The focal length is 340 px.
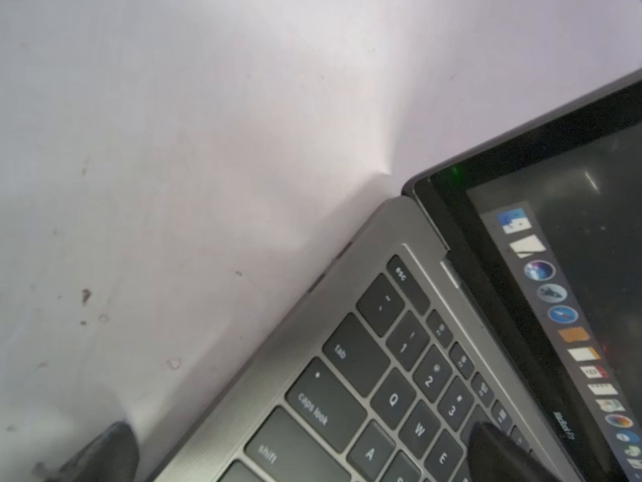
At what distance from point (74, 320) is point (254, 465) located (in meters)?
0.066

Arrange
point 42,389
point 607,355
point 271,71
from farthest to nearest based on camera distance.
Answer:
point 607,355, point 271,71, point 42,389

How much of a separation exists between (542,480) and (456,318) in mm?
71

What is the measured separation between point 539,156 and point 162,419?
5.29 inches

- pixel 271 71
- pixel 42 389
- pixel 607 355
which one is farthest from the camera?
pixel 607 355

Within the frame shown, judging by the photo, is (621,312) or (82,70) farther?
(621,312)

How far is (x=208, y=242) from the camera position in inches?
4.07

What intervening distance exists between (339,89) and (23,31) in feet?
0.296

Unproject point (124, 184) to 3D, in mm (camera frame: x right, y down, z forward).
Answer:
(-55, -15, 93)

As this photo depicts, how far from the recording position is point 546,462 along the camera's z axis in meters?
0.174

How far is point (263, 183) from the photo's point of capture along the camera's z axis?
0.364 ft

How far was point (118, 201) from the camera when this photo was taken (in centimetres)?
9.2

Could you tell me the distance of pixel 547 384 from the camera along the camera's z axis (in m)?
0.162

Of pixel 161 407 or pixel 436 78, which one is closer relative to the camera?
pixel 161 407

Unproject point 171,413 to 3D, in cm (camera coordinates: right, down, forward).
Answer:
(-4.5, 4.9, 9.9)

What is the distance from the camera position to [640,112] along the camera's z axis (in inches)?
3.46

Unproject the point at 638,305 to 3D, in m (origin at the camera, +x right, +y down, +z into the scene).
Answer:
(0.108, 0.021, 0.119)

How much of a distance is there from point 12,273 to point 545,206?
153 millimetres

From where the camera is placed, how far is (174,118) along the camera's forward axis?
99mm

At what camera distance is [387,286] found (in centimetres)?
12.4

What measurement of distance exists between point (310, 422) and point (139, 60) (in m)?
0.115

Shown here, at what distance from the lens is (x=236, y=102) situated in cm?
10.7

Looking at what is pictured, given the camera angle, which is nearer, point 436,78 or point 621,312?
point 621,312
